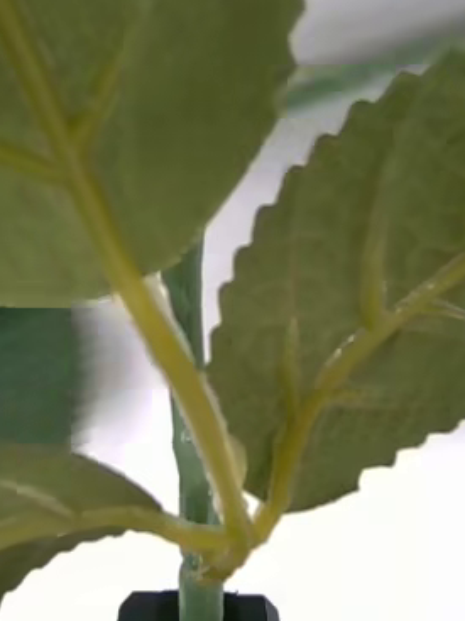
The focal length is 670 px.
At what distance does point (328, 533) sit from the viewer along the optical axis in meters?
0.168

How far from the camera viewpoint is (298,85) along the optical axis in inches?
5.61

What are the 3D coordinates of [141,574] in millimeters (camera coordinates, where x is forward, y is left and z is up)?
(172, 24, -68)

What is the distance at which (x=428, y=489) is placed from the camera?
0.165 metres

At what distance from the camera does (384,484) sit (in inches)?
6.49

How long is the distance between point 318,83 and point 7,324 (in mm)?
85

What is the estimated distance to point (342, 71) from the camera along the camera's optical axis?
0.141m

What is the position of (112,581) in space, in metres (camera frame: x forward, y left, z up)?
(0.173, 0.031, -0.070)

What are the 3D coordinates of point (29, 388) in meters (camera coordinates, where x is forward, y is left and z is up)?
(0.141, 0.043, -0.017)

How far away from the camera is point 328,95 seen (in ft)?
0.467

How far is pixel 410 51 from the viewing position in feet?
0.461

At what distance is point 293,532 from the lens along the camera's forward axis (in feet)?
0.553

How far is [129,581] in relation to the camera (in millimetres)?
172

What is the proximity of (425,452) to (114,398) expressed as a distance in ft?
0.249

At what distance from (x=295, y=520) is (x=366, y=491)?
1.9 centimetres
